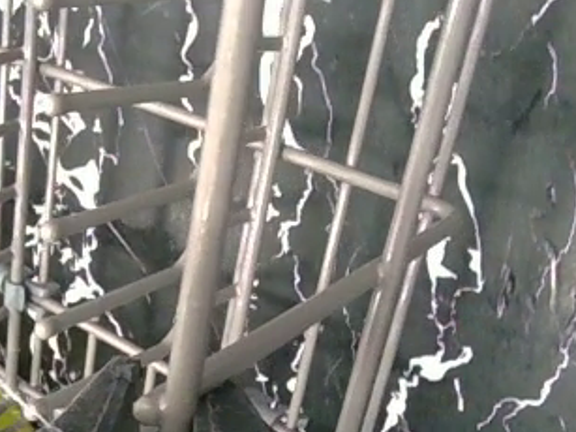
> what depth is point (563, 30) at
0.236 metres
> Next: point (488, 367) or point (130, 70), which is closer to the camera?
point (488, 367)
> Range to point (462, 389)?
0.275 metres
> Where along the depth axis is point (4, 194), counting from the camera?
0.353 metres
